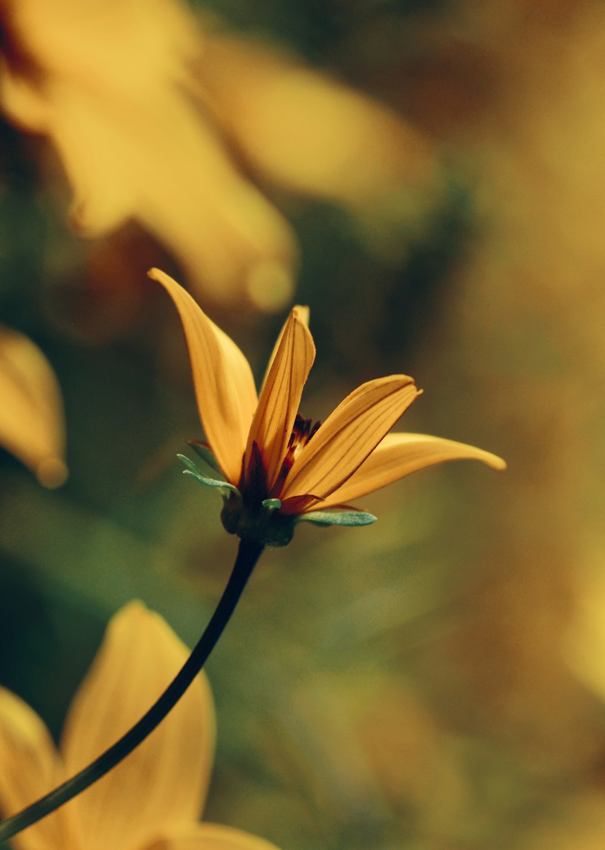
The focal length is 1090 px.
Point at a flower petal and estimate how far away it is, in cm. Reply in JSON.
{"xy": [216, 381], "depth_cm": 10.0}
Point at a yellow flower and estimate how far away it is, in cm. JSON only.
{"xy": [289, 442], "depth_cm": 10.7}
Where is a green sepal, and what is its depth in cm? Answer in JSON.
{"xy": [338, 517], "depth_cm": 9.8}
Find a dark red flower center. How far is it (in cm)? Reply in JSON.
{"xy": [294, 449], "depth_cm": 11.3}
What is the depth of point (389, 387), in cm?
9.6
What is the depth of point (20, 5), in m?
0.163
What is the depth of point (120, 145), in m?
0.165
